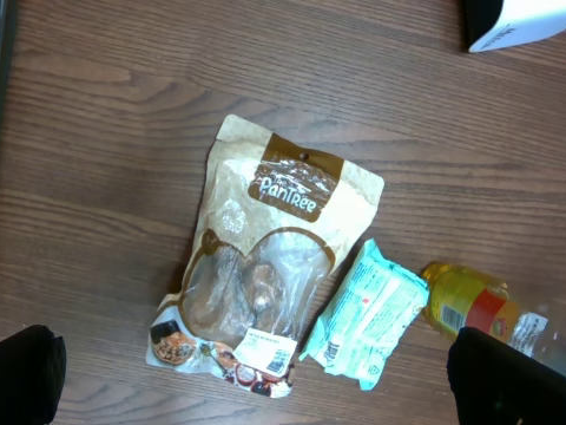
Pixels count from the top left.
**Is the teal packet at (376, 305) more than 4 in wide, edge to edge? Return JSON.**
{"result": false}

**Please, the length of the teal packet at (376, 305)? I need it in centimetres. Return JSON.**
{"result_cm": 12}

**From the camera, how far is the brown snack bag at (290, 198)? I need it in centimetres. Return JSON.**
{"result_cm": 34}

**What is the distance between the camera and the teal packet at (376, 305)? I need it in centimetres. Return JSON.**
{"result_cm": 34}

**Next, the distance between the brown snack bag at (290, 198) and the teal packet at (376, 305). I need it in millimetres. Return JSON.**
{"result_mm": 121}

